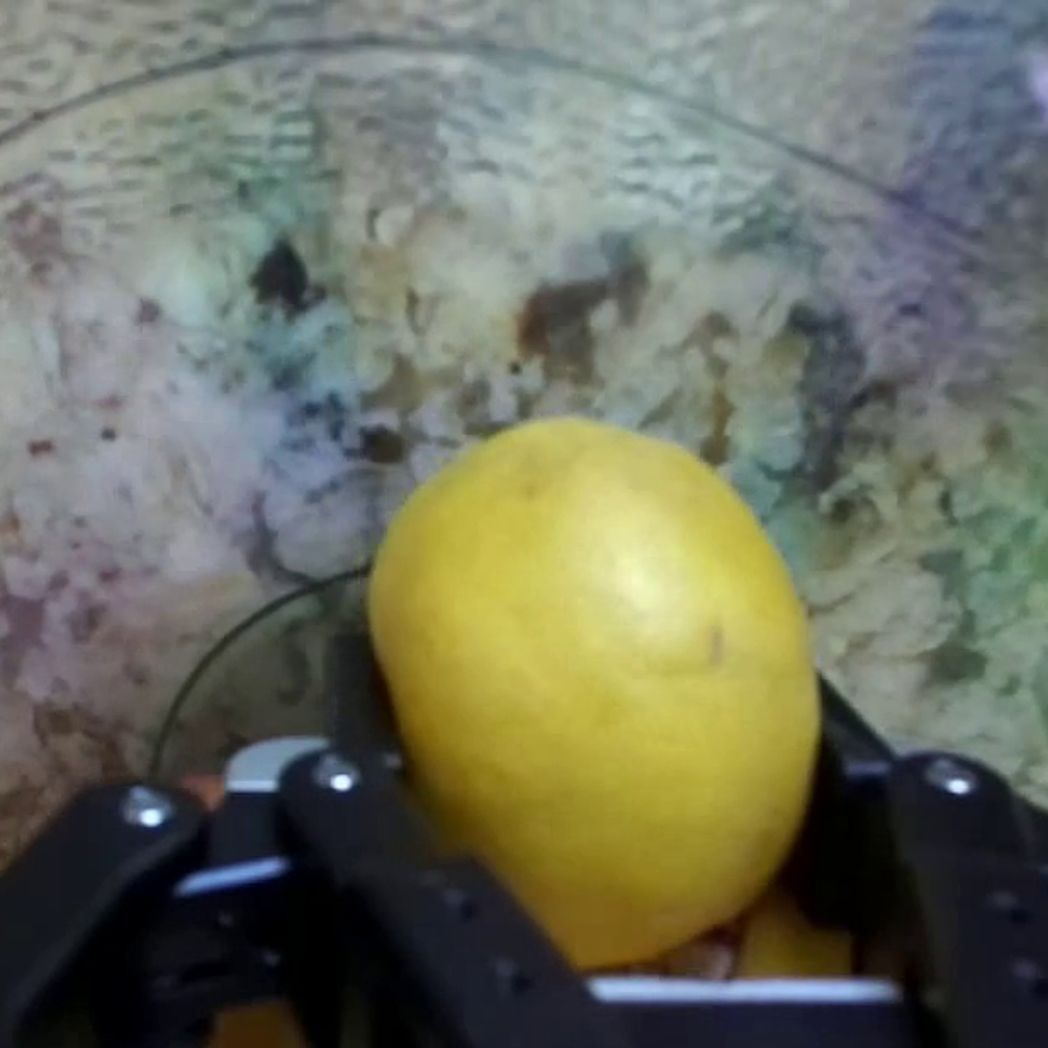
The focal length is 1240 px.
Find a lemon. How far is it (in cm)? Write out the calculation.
Pixel: (585, 605)
Edge pixels: (531, 423), (678, 945)
Apparent span = √((678 - 531)² + (945 - 423)²) = 542 px
Actual span ≈ 6.3 cm
Depth = focal length · actual span / apparent span = 1240 · 6.3 / 542 = 14.4 cm
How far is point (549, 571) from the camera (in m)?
0.136
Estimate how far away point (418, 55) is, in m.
0.168
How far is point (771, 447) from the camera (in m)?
0.187
